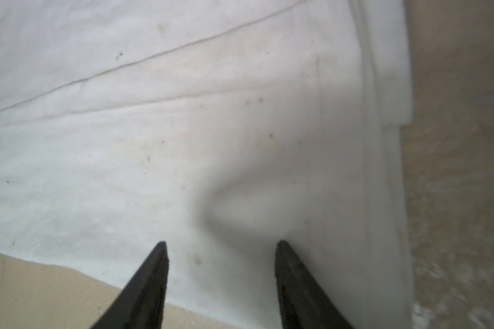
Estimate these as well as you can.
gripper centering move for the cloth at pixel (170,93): Left 27 millimetres; up 52 millimetres
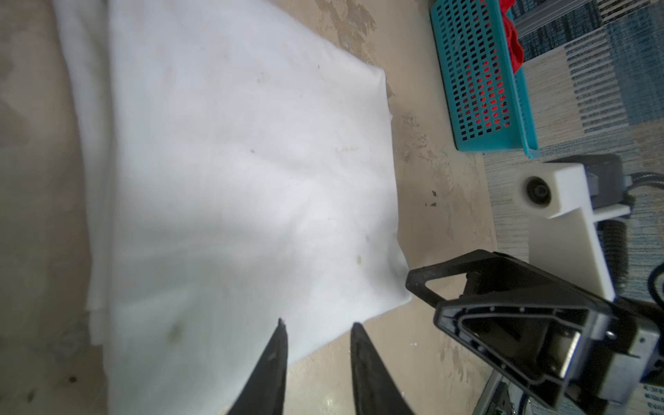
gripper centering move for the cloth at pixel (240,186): Left 40 millimetres; up 39 millimetres
